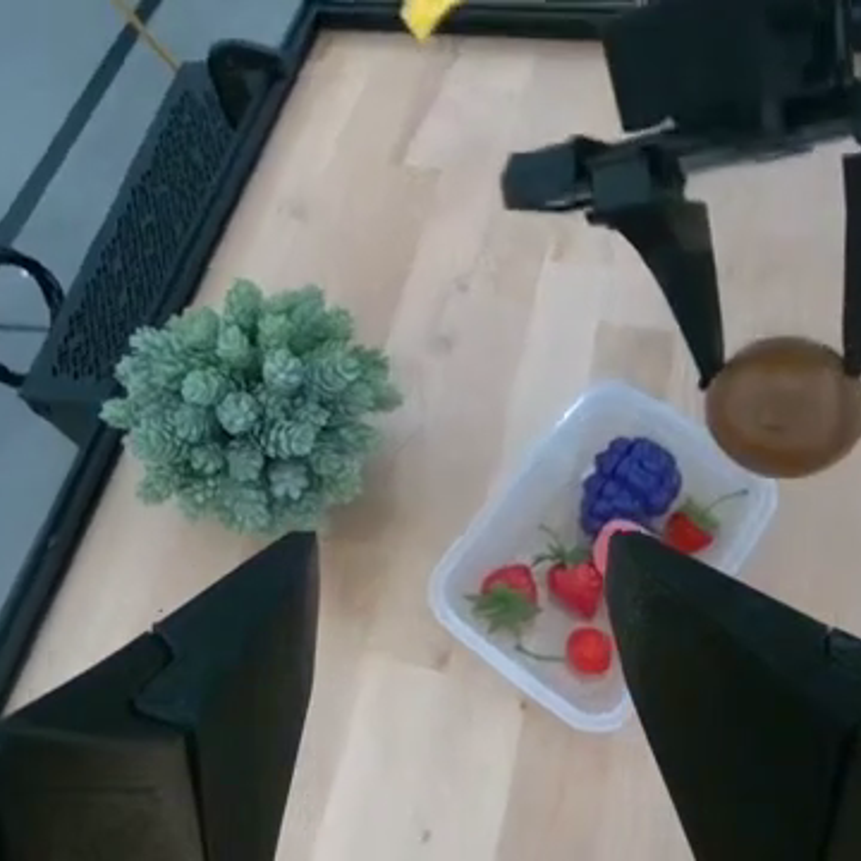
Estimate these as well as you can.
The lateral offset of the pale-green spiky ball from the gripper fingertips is 8.4 centimeters to the left.
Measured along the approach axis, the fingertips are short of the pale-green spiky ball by 28.8 centimeters.
